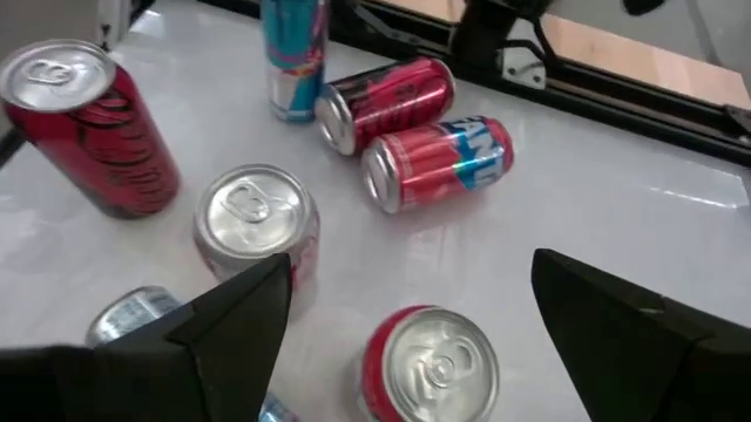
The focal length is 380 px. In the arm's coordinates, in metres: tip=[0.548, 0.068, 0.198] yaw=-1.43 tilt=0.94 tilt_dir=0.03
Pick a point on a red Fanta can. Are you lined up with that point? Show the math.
Red Fanta can: pixel (431, 162)
Where the gripper would land if lowered vertically: (367, 346)
Gap right in the image ≈ 0.054 m
Gap up in the image ≈ 0.150 m
Image right, in the arm's axes = (cos(yaw), sin(yaw)) = (cos(-1.43), sin(-1.43)) = (0.140, -0.990)
Image up, in the arm's axes = (-sin(yaw), cos(yaw)) = (0.990, 0.140)
Move = gap right × image right + gap up × image up = 0.054 × (0.140, -0.990) + 0.150 × (0.990, 0.140) = (0.156, -0.032) m
Goal = tip + move = (0.548, 0.068) + (0.156, -0.032) = (0.704, 0.036) m
Length of the move = √(0.156² + (-0.032)²) = 0.159 m
Lined up (within 0.02 m)? 0.159 ≥ 0.02, so no
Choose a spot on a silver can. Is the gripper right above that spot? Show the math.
Silver can: pixel (256, 222)
Where the gripper would land if lowered vertically: (367, 346)
Gap right in the image ≈ -0.057 m
Gap up in the image ≈ 0.052 m
Image right, in the arm's axes = (cos(yaw), sin(yaw)) = (cos(-1.43), sin(-1.43)) = (0.140, -0.990)
Image up, in the arm's axes = (-sin(yaw), cos(yaw)) = (0.990, 0.140)
Move = gap right × image right + gap up × image up = -0.057 × (0.140, -0.990) + 0.052 × (0.990, 0.140) = (0.043, 0.064) m
Goal = tip + move = (0.548, 0.068) + (0.043, 0.064) = (0.591, 0.132) m
Length of the move = √(0.043² + 0.064²) = 0.077 m
Lined up (within 0.02 m)? 0.077 ≥ 0.02, so no
